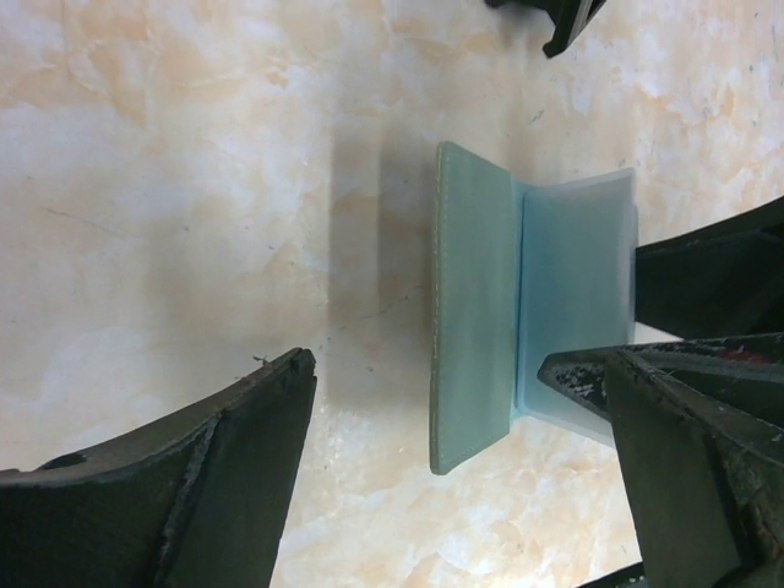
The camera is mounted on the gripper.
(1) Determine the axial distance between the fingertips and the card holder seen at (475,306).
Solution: 0.033 m
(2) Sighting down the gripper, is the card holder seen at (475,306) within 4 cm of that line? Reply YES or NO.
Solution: YES
